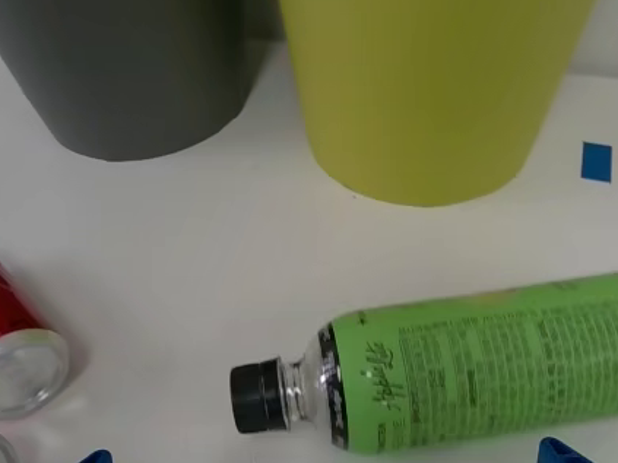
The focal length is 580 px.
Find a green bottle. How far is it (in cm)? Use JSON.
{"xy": [430, 373], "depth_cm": 22.2}
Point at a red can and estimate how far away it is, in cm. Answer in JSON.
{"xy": [18, 362], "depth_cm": 26.5}
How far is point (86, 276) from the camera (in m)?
0.33
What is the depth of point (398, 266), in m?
0.33
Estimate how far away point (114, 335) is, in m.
0.31
